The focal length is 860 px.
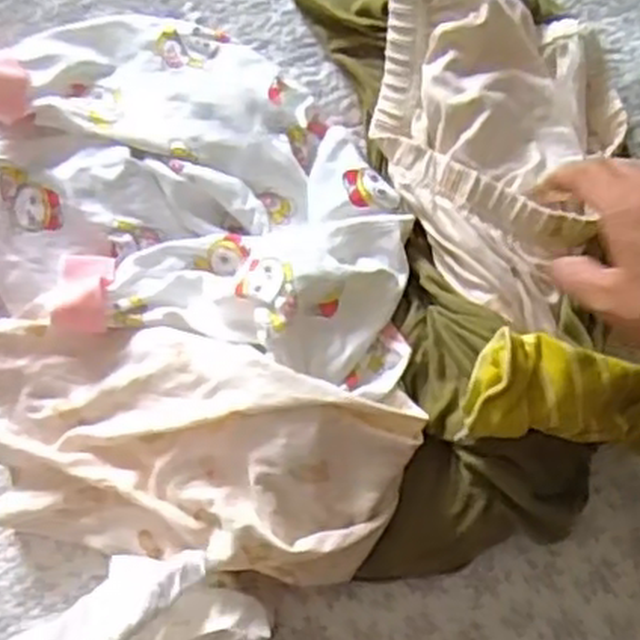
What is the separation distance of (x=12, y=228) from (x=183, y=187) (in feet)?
0.409

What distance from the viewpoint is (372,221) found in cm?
53.5

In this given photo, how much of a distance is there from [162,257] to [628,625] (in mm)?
397

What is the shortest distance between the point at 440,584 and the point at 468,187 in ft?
0.862

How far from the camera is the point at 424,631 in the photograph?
56.1 cm

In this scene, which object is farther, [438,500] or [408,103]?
[408,103]

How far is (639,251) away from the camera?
39.7cm

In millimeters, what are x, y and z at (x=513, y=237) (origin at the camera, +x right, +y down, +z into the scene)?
(122, -51, 538)

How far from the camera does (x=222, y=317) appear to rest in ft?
1.823

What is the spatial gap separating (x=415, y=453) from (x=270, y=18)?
318 mm

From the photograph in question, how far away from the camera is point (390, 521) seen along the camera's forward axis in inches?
20.29

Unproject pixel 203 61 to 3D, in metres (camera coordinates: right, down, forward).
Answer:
(-0.076, -0.169, 0.583)

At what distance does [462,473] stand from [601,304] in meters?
0.150

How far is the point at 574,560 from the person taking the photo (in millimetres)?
563

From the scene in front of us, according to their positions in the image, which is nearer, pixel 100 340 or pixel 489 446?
pixel 489 446

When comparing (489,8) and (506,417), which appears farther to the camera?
(489,8)

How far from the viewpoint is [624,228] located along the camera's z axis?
404 millimetres

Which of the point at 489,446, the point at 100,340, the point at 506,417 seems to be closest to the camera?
the point at 506,417

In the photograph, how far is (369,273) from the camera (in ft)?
1.737

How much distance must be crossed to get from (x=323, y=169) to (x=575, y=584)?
32.2cm

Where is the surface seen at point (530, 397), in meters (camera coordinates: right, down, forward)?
(0.117, 0.043, 0.469)

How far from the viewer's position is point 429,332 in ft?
1.720

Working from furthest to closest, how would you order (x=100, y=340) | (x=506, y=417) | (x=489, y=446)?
1. (x=100, y=340)
2. (x=489, y=446)
3. (x=506, y=417)
